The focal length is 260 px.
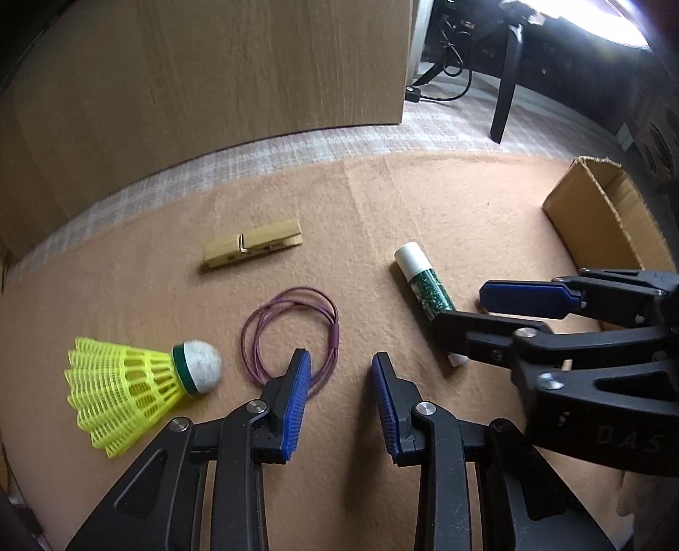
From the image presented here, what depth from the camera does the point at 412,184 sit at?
17.5 centimetres

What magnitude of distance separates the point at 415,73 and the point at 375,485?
404mm

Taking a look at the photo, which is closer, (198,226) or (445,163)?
(198,226)

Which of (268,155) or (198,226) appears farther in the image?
(268,155)

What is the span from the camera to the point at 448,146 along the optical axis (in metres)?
0.202

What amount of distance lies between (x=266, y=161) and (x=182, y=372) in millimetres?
165

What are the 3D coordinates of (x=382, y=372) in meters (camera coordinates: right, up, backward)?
(0.018, -0.035, -0.103)

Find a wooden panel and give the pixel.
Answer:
(212, 81)

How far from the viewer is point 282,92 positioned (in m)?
0.164

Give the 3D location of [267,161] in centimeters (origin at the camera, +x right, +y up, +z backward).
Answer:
(-5.9, 10.1, -18.5)

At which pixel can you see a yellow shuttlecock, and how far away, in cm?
(140, 388), 8.3 cm

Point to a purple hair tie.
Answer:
(293, 335)

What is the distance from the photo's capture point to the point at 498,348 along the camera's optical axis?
7.8cm

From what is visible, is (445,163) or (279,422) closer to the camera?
(279,422)

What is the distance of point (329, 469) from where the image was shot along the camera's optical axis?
0.106m

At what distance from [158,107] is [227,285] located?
169 mm

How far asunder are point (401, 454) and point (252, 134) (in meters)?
0.241

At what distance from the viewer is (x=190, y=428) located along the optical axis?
6.2 cm

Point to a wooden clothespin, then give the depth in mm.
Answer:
[253, 248], 141 mm

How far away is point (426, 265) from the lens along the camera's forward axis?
0.133 meters

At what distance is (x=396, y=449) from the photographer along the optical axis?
0.208 feet

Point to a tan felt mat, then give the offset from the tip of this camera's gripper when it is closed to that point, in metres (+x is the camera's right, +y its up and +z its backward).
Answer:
(382, 204), offset (0.028, 0.091, -0.036)
